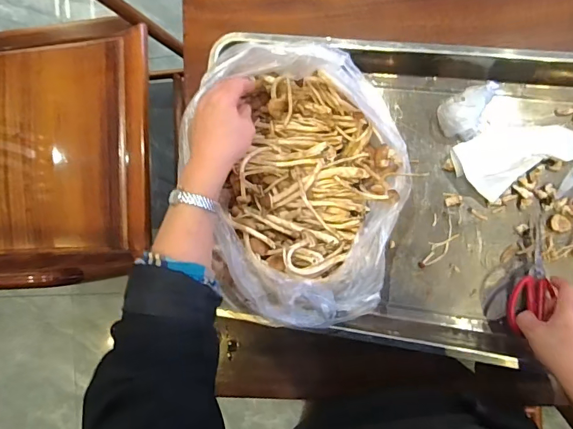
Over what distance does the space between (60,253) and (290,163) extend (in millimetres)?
735

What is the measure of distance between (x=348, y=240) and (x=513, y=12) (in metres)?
0.398

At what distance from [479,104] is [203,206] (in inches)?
14.57

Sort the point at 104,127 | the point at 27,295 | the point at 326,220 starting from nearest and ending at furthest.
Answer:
1. the point at 326,220
2. the point at 104,127
3. the point at 27,295

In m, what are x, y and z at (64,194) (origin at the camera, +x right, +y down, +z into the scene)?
(-0.538, -0.049, 1.047)

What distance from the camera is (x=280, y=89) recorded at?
55.2 cm

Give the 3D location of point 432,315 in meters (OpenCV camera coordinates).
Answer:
(0.200, 0.137, 0.570)

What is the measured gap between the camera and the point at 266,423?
1421 millimetres

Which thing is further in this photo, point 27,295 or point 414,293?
point 27,295

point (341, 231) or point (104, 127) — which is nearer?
point (341, 231)

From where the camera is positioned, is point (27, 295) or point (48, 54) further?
point (27, 295)

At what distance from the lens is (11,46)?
1.084 m

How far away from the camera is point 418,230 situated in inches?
22.99

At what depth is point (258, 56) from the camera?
478 millimetres

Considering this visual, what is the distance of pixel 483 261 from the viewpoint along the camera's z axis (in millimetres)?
568

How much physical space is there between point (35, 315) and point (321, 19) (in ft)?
4.739

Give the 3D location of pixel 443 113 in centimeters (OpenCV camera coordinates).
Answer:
(20.7, -13.3, 55.0)

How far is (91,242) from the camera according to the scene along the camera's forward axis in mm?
1028

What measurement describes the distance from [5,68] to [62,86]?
0.539 feet

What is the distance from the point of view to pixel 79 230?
1027 millimetres

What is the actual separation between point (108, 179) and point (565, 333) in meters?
0.949

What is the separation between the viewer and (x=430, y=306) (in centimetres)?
57.2

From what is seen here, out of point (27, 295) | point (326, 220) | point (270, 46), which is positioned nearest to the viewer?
point (270, 46)
